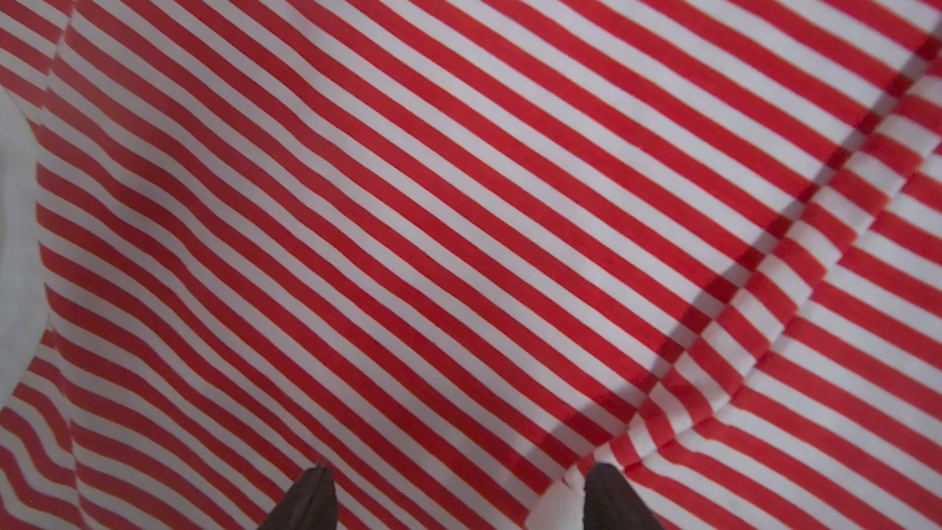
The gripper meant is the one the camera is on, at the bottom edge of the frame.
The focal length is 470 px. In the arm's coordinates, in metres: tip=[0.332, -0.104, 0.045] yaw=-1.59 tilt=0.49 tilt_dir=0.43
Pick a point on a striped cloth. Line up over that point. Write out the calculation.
Striped cloth: at (547, 154)
Where the gripper would land: (478, 429)
Offset right in the picture ≈ 0.019 m
Offset up in the picture ≈ 0.070 m
Picture right, in the arm's axes = (cos(yaw), sin(yaw)) = (cos(-1.59), sin(-1.59)) = (-0.019, -1.000)
Picture up, in the arm's axes = (-sin(yaw), cos(yaw)) = (1.000, -0.019)
Move = offset right × picture right + offset up × picture up = 0.019 × (-0.019, -1.000) + 0.070 × (1.000, -0.019) = (0.070, -0.020) m
Goal = tip + move = (0.332, -0.104) + (0.070, -0.020) = (0.402, -0.124) m
Length of the move = √(0.070² + (-0.020)²) = 0.073 m
Lined up to begin with (within 0.02 m)? 0.073 ≥ 0.02, so no
